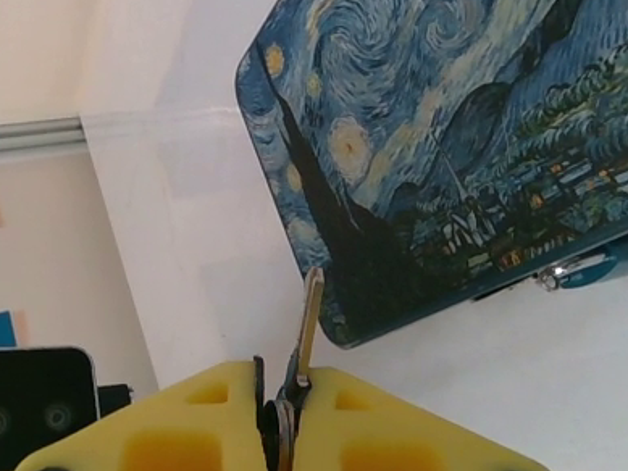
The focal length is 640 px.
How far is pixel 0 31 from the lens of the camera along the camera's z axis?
2.168 ft

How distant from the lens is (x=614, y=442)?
244mm

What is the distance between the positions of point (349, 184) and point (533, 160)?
0.251 feet

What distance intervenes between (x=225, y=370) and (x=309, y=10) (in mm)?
162

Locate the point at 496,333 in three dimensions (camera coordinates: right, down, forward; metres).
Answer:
(0.077, 0.041, 0.280)

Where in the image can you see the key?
[312,312]

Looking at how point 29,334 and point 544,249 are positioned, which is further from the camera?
point 29,334

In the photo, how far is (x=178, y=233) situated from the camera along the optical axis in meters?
0.585

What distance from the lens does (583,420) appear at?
253 mm

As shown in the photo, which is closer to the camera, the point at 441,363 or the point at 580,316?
the point at 580,316

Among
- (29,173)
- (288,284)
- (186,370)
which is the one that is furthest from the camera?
(29,173)

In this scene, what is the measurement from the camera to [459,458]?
0.229 feet

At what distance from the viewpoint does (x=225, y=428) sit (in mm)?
75

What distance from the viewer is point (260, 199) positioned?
0.436 m

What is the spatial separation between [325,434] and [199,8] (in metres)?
0.441

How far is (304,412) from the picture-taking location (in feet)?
0.260

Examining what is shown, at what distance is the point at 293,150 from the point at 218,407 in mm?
177

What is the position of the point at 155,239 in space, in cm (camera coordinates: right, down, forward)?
(-16.2, 0.4, 64.4)
